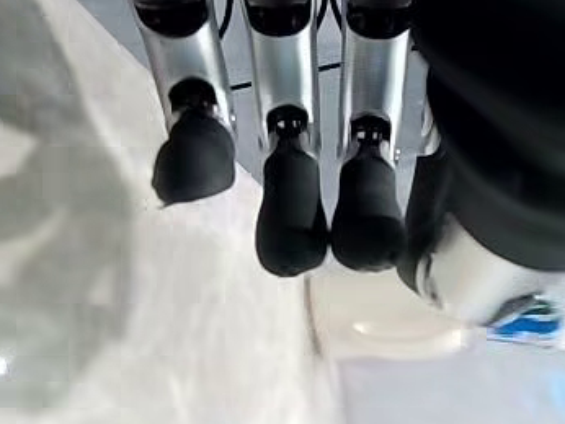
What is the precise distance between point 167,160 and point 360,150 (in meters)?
0.055

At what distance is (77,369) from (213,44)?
9.9 cm

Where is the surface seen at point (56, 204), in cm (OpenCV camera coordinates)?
(-6.8, -0.2, 16.5)

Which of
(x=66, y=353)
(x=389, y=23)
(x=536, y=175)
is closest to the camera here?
(x=536, y=175)

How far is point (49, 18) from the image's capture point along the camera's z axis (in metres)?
0.188

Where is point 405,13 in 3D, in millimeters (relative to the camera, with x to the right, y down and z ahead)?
(30, -48, 121)

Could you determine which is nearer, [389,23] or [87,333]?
[389,23]

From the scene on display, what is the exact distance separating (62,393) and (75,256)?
0.132ft

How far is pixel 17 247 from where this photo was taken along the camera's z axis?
14.6 centimetres

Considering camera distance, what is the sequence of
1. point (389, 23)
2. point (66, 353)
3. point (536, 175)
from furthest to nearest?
point (66, 353) > point (389, 23) > point (536, 175)

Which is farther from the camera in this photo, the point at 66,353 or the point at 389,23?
the point at 66,353

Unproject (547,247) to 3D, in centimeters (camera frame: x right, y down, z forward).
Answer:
(4.4, 0.6, 8.2)

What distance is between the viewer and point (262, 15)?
131 mm

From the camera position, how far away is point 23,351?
140 mm

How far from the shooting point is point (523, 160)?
0.225 ft

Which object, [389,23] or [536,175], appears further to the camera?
[389,23]

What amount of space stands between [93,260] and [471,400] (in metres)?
0.469

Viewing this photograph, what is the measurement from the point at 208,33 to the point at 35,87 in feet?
0.233

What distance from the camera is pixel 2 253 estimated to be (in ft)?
0.464

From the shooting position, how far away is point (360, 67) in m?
0.137

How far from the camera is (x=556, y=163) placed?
0.065 metres

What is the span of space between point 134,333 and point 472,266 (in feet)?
0.412

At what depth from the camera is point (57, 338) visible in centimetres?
15.1
